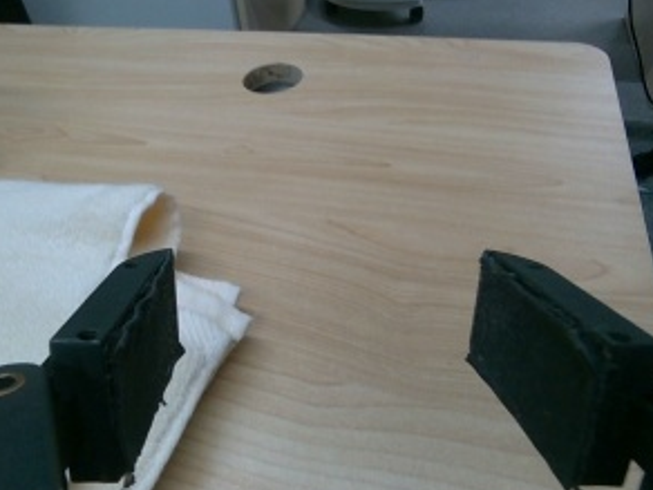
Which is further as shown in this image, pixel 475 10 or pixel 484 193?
pixel 475 10

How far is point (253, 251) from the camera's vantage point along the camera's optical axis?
0.861 feet

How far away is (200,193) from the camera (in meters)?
0.300

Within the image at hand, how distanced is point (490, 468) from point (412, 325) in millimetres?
66

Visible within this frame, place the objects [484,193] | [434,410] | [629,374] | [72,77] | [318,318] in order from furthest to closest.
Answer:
[72,77] > [484,193] > [318,318] > [434,410] > [629,374]

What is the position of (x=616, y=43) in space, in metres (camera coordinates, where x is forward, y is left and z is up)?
(1.544, -0.867, 0.607)

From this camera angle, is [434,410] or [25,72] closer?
[434,410]

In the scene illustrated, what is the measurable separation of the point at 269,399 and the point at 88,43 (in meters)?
0.438

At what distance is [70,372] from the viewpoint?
63 millimetres

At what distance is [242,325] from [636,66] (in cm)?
162.8

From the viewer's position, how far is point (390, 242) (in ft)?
0.862

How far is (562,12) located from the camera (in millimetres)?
1712

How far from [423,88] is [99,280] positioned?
0.273 meters

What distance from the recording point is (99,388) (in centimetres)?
6.4

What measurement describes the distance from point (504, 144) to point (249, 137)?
16.7cm

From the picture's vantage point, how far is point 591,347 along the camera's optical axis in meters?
0.071

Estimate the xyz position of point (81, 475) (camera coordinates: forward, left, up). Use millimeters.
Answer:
(67, 36, -34)

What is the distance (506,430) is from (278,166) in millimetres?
199

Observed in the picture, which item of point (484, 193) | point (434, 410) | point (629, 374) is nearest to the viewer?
point (629, 374)

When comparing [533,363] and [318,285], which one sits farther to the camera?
[318,285]

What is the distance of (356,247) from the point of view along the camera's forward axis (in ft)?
0.857

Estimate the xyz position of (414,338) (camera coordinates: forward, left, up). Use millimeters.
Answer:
(221, -39, -42)

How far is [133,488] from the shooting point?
0.163 m
